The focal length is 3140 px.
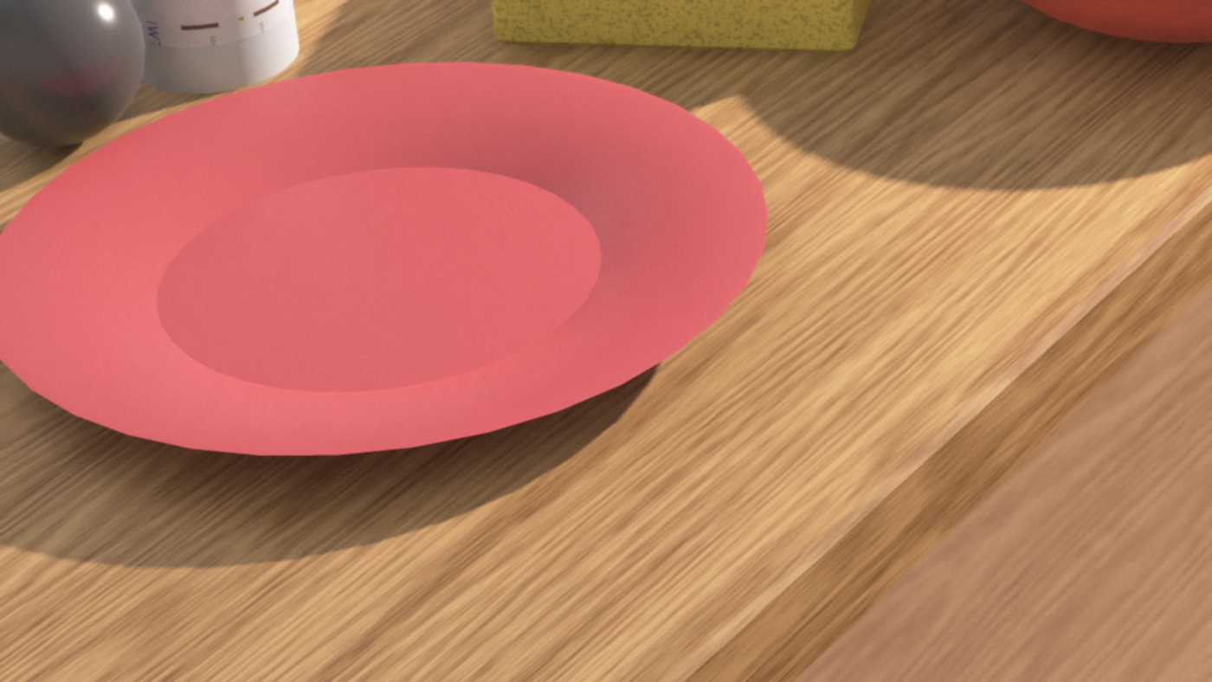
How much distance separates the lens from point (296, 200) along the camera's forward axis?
85.1 centimetres

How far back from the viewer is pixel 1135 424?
1847 mm

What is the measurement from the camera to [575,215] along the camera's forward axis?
2.725 feet

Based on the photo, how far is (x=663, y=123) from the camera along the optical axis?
2.794 ft

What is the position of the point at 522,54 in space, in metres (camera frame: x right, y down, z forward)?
(-0.025, -0.084, 0.926)

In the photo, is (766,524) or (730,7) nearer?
(766,524)

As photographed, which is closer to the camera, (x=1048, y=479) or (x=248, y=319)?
(x=248, y=319)

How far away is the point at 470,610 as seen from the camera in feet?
2.261

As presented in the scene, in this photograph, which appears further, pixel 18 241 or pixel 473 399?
pixel 18 241

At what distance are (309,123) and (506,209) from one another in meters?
0.072

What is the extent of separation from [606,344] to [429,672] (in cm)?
11.8

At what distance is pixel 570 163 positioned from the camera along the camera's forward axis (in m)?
0.848

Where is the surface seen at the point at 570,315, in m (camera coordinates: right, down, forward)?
(-0.009, -0.006, 0.787)

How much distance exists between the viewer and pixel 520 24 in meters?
0.926

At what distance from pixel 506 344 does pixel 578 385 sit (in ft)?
0.141

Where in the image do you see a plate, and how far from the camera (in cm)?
[376, 258], 82.0 cm

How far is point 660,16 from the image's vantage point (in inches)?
36.00

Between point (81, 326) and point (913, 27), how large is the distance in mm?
274
